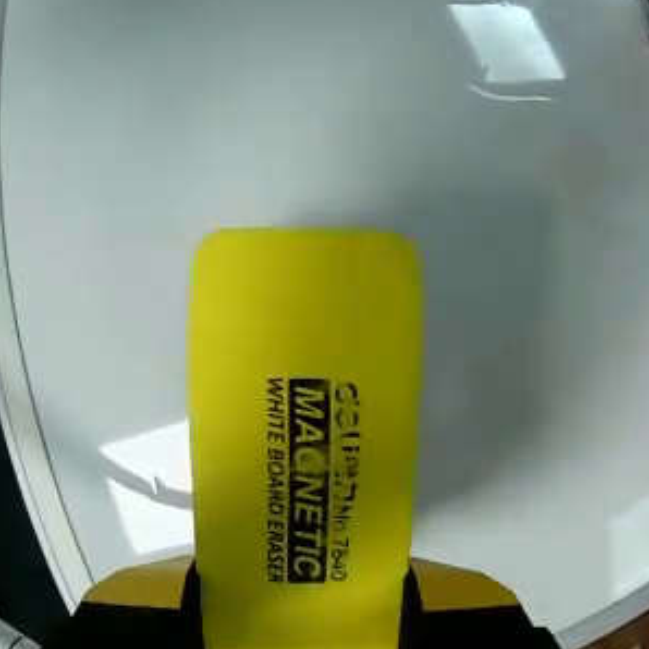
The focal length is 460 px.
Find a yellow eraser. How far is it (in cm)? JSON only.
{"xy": [305, 316], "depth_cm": 8.5}
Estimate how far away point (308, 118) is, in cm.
14.5
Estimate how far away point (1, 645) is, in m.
0.10
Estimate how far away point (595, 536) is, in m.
0.15
